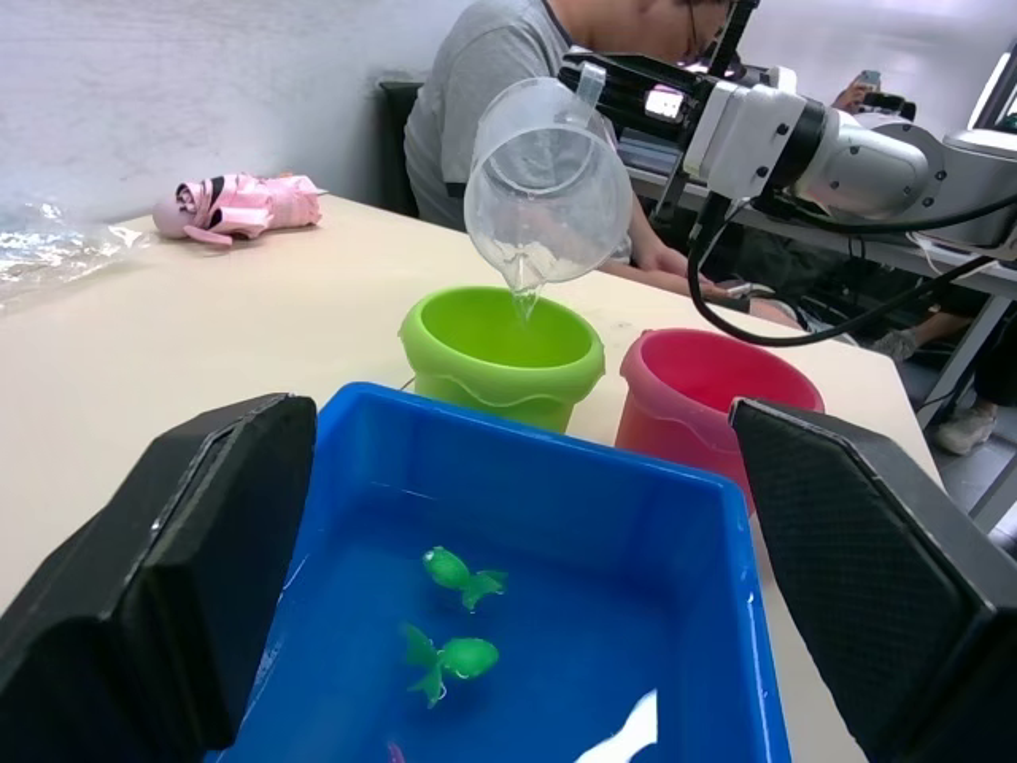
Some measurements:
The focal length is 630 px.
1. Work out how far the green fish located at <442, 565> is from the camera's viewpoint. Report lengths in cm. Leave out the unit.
28
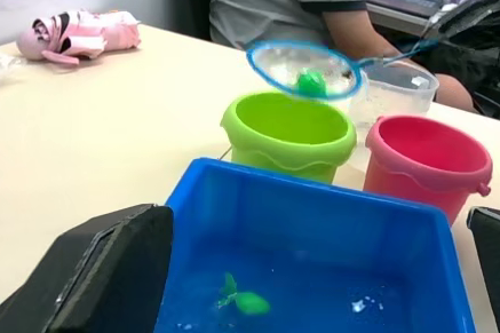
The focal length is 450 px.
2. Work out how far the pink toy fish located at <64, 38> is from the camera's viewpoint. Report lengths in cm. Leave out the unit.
61
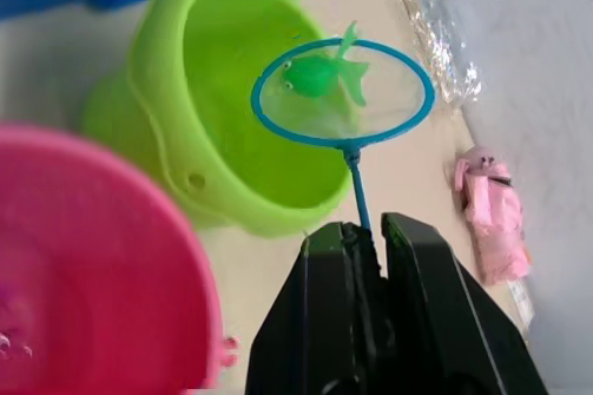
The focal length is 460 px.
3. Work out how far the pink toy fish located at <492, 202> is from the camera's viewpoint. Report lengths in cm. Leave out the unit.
55
